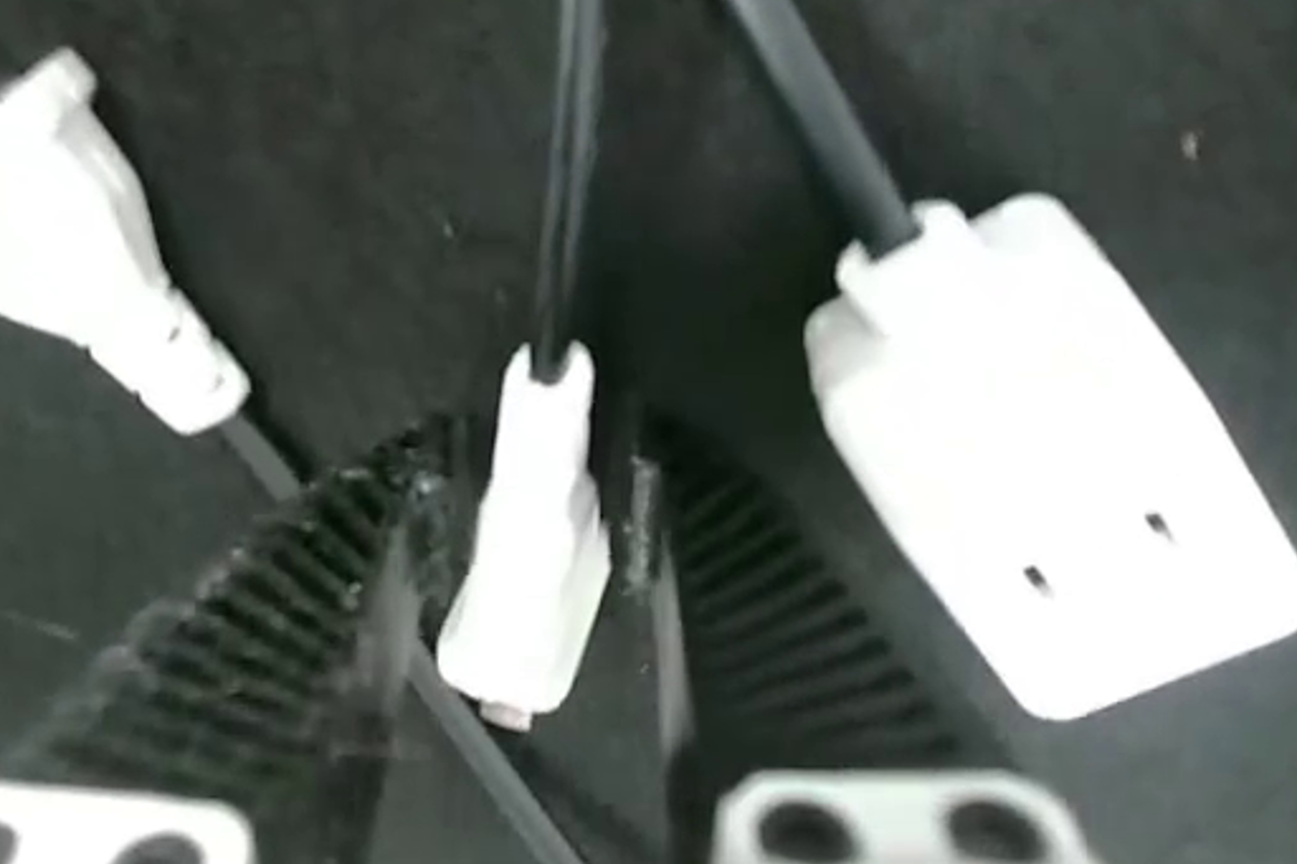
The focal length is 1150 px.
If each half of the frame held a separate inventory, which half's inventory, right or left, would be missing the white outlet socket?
left
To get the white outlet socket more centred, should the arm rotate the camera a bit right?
yes
